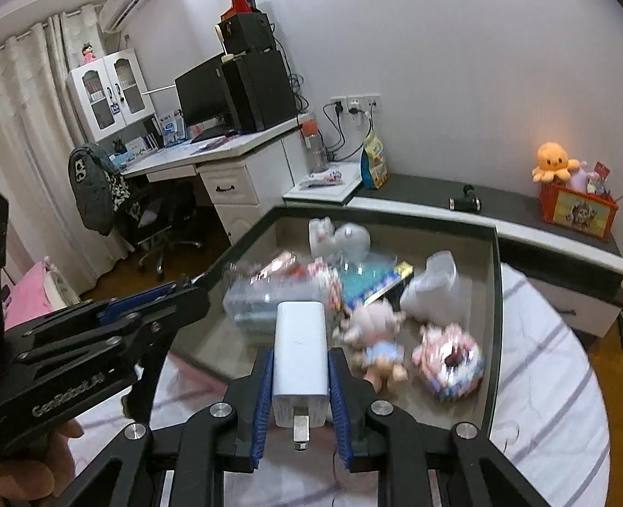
Query: Who's farther from the camera here, the white charger at <302, 348> or the dark shelf at <419, 191>?
Result: It would be the dark shelf.
Query: distance from camera to the open tray at <495, 292>?
Result: Somewhere near 0.205 m.
Query: Please tell me whether point <98, 179> or the small doll at <378, 334> is farther from the camera.
Result: Point <98, 179> is deeper.
Query: Measure how far the dark shelf at <419, 191> and point <296, 500> are from each other.
Result: Looks like 1.165 m.
